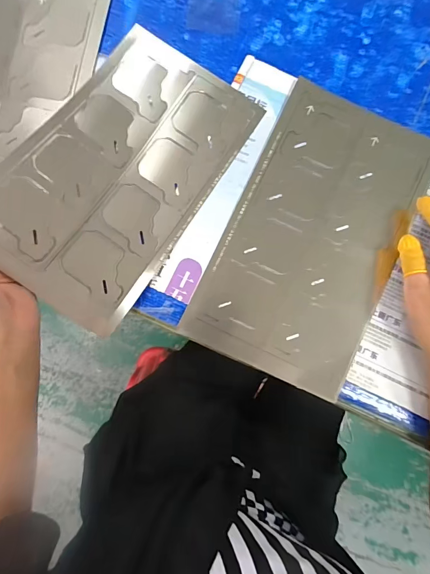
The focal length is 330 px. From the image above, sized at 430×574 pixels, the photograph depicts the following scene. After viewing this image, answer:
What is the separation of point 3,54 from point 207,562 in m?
0.52

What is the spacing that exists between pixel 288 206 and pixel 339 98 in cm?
13.5

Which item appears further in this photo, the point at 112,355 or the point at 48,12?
the point at 112,355

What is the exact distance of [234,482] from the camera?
289 mm

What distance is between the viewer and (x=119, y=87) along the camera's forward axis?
357 millimetres

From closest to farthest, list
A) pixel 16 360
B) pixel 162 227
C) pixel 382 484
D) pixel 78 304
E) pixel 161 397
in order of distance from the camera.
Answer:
pixel 16 360 → pixel 78 304 → pixel 162 227 → pixel 161 397 → pixel 382 484

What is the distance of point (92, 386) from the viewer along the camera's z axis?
3.509 feet

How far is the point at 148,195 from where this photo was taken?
0.35 metres

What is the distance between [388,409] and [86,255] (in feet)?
1.14

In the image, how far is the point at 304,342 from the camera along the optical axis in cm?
34.7

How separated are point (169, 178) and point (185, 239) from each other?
0.222ft

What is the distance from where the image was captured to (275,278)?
35.2 cm

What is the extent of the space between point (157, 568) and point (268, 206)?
1.030 ft

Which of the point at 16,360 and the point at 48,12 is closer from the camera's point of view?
the point at 16,360

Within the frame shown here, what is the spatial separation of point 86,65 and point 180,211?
193mm

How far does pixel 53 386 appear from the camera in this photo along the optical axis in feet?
3.47

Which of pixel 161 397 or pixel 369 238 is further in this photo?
pixel 161 397

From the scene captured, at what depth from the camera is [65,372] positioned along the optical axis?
1.07 m

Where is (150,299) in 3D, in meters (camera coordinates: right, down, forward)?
(-0.069, 0.013, 0.344)

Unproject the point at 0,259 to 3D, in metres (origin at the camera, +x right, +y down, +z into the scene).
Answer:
(-0.195, -0.024, 0.295)

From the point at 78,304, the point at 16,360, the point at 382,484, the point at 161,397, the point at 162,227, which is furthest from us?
the point at 382,484

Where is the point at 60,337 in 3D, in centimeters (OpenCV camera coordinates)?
(-50.8, 16.6, 106.4)

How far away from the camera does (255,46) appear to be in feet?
1.22
